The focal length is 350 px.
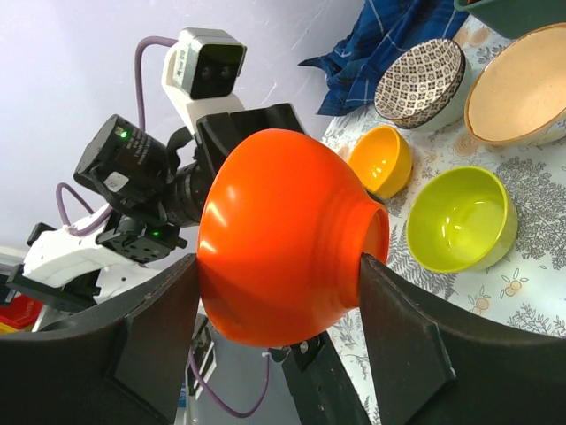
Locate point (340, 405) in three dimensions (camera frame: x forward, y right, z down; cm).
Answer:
(46.4, 7.6, 25.4)

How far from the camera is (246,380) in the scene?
709mm

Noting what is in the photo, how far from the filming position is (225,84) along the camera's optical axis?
261 mm

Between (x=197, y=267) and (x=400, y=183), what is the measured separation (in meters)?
0.385

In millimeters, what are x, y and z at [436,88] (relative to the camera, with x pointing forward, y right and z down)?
(461, 205, -171)

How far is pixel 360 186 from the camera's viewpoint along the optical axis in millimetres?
162

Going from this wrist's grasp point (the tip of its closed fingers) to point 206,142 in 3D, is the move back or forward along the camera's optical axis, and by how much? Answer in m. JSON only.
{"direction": "forward", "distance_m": 0.074}

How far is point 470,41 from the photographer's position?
47.7 cm

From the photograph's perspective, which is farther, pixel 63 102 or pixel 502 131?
pixel 63 102

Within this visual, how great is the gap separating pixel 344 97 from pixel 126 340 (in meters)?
0.624

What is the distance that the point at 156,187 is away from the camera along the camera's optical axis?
0.288 metres

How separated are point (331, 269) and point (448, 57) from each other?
0.404 metres

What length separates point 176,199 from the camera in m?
0.300

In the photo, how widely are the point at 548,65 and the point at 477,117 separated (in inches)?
2.98

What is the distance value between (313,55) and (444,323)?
2.428 feet

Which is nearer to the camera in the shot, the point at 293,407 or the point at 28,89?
the point at 293,407

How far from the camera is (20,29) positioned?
1.928 ft

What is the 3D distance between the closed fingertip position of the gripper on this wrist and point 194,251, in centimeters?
75.3

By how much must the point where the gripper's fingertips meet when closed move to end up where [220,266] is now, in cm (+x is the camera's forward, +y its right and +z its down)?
(-1.6, -2.3, 0.0)

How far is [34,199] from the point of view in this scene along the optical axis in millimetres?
724

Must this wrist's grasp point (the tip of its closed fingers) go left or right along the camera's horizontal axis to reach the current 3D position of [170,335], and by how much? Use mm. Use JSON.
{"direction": "left", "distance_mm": 32}

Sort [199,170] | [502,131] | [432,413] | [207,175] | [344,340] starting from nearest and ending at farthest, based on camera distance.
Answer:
[432,413] < [207,175] < [199,170] < [502,131] < [344,340]

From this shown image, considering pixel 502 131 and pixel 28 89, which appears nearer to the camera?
pixel 502 131

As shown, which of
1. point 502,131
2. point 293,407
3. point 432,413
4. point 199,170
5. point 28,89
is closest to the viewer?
point 432,413

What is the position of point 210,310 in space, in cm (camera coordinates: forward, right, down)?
(14.3, -3.0, 3.9)

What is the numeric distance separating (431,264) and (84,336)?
0.356 metres

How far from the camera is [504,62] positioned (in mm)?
346
